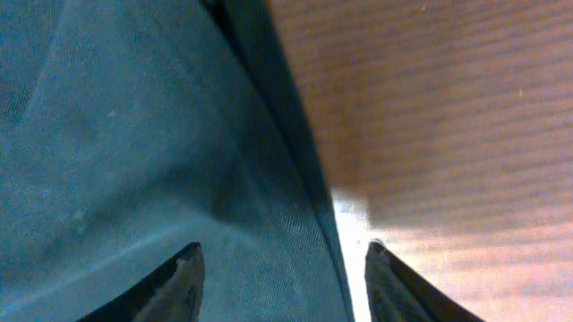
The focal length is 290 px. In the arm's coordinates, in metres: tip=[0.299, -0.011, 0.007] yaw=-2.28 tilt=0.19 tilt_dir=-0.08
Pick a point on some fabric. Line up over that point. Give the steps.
Fabric: pixel (158, 156)
Spot straight below the gripper: (289, 236)
Offset right in the picture: about -0.049 m
Offset up in the picture: about 0.031 m
Picture right, in the arm's axes = (cos(yaw), sin(yaw)) = (cos(-2.28), sin(-2.28)) = (-0.651, -0.759)
Picture up, in the arm's axes = (-sin(yaw), cos(yaw)) = (0.759, -0.651)
Move = offset right * picture right + offset up * picture up = -0.049 * (-0.651, -0.759) + 0.031 * (0.759, -0.651) = (0.055, 0.017) m
Goal = tip + move = (0.299, -0.011) + (0.055, 0.017) = (0.354, 0.006) m
Length of the move = sqrt(0.055^2 + 0.017^2) = 0.058 m
Lined up already (within 0.02 m)? 0.058 >= 0.02, so no
